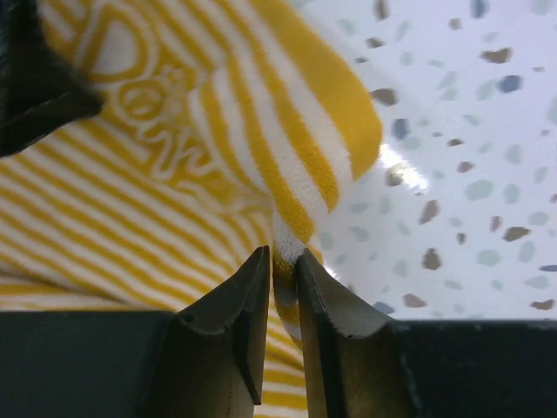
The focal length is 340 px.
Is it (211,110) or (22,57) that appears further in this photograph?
(211,110)

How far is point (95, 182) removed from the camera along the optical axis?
0.245 metres

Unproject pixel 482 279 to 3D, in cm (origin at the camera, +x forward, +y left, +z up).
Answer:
(28.0, -16.3, -5.3)

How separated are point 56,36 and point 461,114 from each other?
0.922 feet

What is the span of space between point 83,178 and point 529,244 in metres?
0.347

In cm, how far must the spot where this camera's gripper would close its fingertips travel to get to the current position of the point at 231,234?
11.5

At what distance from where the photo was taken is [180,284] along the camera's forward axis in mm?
271

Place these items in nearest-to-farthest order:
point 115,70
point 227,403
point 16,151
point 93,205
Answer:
point 227,403 → point 16,151 → point 115,70 → point 93,205

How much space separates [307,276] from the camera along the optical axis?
0.107 meters

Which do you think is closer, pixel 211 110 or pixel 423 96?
pixel 211 110

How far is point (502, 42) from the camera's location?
231 millimetres

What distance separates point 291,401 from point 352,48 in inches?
10.78

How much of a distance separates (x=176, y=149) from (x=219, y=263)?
0.298 ft

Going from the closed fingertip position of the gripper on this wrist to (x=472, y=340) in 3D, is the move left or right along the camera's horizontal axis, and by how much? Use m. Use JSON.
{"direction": "right", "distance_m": 0.019}

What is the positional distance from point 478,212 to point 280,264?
198 mm

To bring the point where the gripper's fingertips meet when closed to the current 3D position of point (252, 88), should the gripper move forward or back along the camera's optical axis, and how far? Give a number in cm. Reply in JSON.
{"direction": "forward", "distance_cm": 5.2}

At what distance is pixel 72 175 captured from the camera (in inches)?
9.57

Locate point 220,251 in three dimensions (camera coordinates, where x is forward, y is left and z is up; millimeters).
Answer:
(261, 49, -28)

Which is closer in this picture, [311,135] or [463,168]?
[311,135]

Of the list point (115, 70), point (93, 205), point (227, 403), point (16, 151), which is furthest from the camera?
point (93, 205)

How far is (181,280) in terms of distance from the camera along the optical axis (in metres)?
0.271

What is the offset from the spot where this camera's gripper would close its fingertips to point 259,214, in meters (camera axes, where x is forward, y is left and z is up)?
(0.098, 0.017, 0.018)

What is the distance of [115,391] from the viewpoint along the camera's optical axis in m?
0.029

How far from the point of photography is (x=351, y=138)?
17.3cm

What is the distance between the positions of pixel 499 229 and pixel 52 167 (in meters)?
0.339

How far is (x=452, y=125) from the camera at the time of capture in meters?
0.246

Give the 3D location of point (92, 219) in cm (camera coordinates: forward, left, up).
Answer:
(25.4, 14.4, -0.3)
